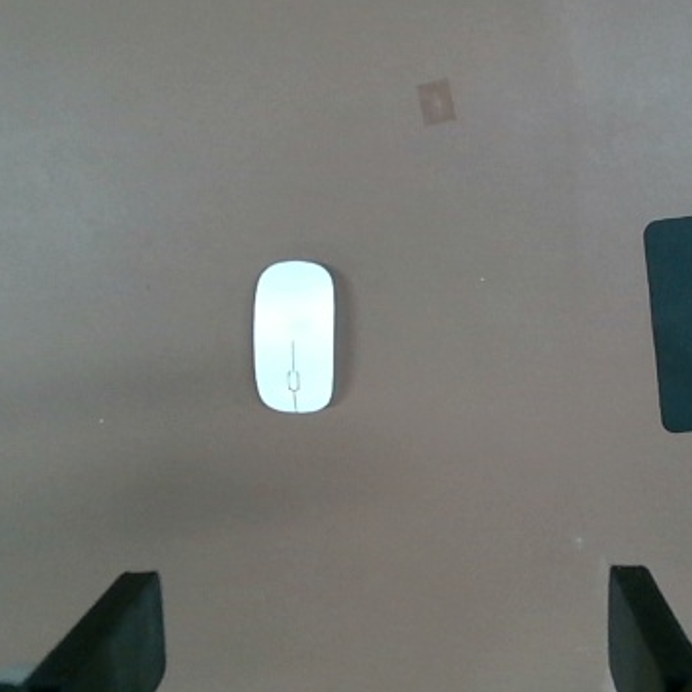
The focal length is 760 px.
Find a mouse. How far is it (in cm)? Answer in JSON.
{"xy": [295, 299], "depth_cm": 55.4}
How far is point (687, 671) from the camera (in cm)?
11.3
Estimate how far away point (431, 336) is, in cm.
56.6
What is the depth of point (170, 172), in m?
0.549
